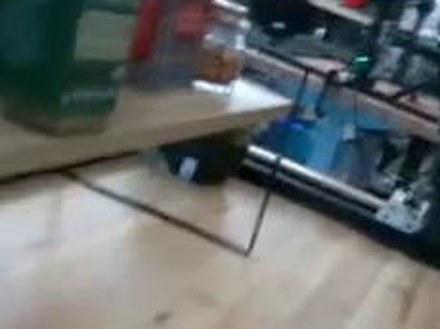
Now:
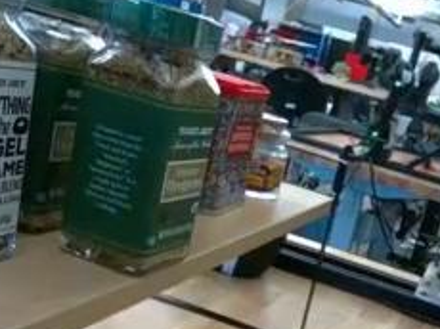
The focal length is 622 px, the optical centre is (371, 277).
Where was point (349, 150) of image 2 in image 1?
[333, 74]
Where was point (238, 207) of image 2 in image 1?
[183, 94]
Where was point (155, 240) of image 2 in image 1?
[70, 99]
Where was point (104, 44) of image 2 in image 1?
out of view
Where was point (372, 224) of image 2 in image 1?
[351, 154]
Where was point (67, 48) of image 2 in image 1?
out of view
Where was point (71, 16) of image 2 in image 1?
out of view
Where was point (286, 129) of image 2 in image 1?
[243, 19]
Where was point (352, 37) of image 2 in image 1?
out of view
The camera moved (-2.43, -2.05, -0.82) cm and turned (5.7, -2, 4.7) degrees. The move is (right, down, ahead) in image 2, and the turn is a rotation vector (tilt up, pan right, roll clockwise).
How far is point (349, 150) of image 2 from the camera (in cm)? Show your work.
Same point in image 1: (333, 74)
Lens distortion: small
Corrected for the turn = (333, 74) rotated by (-5.7, 2, -4.7) degrees = (342, 144)
Shift in x = 342 - 349 = -7 px, too small to triangulate
Depth by eye ≈ 263.9 cm
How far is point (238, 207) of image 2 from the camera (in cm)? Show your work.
Same point in image 1: (183, 94)
Lens distortion: small
Corrected for the turn = (183, 94) rotated by (-5.7, 2, -4.7) degrees = (199, 175)
Shift in x = 199 - 238 = -39 px
Pixels from centre = 199 - 371 = -172 px
Depth = (focal length * move right - pixels from centre * move ahead) / shift = (622 * (-2.43) - (-172) * (-0.82)) / (-39) = (-1511.46 - 141.04) / (-39) = -1652.5 / (-39) = 42.4 cm
